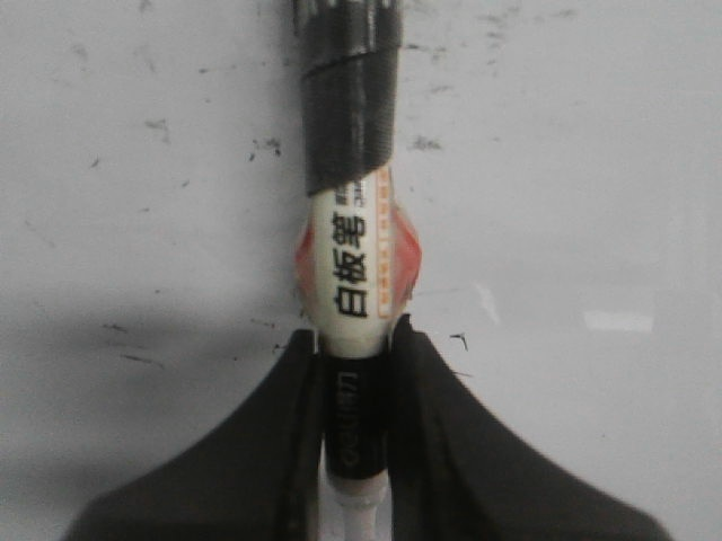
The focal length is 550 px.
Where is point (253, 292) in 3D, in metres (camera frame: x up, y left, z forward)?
(-0.014, 0.032, 0.163)

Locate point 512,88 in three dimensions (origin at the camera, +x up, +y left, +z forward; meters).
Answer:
(0.037, -0.036, 0.132)

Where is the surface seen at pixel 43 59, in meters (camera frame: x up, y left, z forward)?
(0.045, 0.077, 0.134)

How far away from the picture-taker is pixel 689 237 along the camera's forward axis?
0.481ft

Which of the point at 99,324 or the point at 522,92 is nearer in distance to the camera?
the point at 522,92

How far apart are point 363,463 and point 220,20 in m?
0.10

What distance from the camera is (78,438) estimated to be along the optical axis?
199mm

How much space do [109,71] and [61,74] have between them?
0.041ft

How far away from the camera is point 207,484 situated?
0.201 ft

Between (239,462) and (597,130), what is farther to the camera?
(597,130)

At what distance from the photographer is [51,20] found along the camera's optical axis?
0.427 feet

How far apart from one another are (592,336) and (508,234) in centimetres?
4.3

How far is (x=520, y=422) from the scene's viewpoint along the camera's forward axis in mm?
181

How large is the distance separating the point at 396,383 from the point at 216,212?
2.82 inches

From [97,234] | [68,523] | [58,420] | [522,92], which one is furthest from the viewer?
[68,523]

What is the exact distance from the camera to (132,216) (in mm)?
153

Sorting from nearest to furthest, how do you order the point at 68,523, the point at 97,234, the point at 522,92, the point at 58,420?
the point at 522,92, the point at 97,234, the point at 58,420, the point at 68,523

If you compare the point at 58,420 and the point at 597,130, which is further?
the point at 58,420

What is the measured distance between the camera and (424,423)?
0.08 metres

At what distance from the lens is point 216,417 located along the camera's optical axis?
18.9 cm

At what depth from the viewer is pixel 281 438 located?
0.243 feet

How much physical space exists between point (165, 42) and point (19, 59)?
0.04m

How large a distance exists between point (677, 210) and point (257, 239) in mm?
111
